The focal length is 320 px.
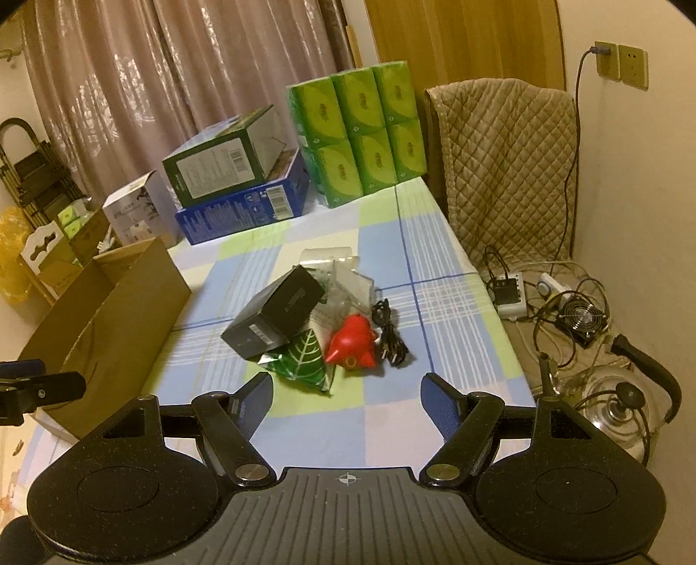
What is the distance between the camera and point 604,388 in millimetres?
371

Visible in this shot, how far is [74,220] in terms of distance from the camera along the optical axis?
1.154 meters

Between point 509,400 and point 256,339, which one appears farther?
point 256,339

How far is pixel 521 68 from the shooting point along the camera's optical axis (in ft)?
1.845

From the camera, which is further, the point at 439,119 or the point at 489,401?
the point at 439,119

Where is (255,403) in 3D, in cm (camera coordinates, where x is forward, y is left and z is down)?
(10.8, 3.2, 3.6)

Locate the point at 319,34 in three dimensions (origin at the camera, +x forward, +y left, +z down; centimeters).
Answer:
(106.3, 11.9, -116.3)

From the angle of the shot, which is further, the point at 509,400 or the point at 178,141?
the point at 178,141

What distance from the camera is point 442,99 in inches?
23.33

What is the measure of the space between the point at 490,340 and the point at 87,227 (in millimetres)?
1561

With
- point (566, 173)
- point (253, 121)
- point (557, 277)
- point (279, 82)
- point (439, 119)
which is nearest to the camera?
point (253, 121)

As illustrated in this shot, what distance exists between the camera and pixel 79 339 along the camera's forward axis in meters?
0.300

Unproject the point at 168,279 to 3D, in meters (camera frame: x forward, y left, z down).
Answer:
(0.488, 0.299, -0.037)

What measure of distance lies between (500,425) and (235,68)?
168.9cm

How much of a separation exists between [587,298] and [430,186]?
19.58 inches

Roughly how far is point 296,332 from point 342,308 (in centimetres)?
8.0

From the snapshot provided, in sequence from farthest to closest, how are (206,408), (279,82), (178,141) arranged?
(178,141), (279,82), (206,408)

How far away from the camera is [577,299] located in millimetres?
665

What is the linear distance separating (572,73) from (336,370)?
0.898 m

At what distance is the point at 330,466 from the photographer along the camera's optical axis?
10.83 inches

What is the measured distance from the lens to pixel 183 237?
0.744 meters

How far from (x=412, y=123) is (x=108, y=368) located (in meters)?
0.695

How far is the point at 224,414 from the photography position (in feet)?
0.268
